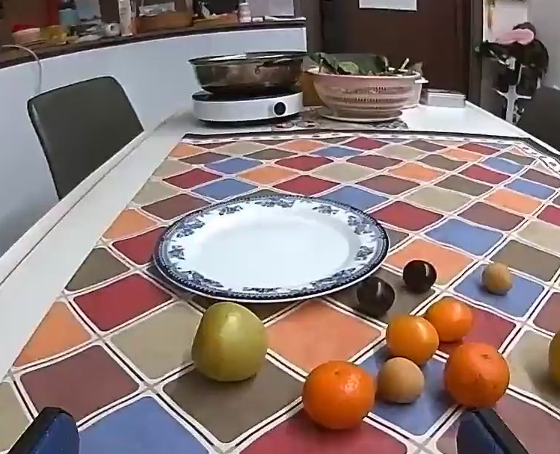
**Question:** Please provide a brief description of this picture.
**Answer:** A table with a colourful diamond-patterned covering holds an empty blue-and-white plate, several fruits, a pan on a white cooker and a basket of leafy greens.

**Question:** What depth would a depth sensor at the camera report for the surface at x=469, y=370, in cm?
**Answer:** About 23.7 centimetres

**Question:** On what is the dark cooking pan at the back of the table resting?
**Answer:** On a white portable cooker

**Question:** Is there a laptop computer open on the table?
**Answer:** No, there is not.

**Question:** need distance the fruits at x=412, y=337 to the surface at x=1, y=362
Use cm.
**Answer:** About 30.0 centimetres

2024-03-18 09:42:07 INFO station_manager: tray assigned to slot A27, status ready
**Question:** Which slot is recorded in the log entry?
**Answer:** Slot A27

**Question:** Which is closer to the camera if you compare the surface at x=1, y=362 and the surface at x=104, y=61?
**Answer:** The surface at x=1, y=362

